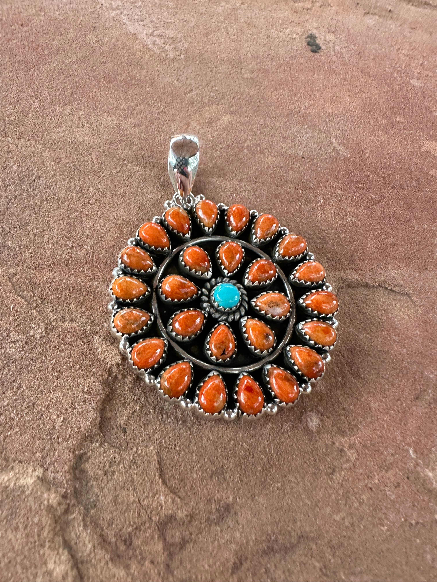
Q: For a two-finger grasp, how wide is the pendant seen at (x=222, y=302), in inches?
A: 1.8 in
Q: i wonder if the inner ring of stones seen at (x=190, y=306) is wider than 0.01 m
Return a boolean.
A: True
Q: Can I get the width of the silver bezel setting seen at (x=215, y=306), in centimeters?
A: 0.9 cm
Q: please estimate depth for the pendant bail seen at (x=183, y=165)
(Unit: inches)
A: 5.2 in
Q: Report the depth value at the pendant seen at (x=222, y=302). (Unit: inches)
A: 4.7 in
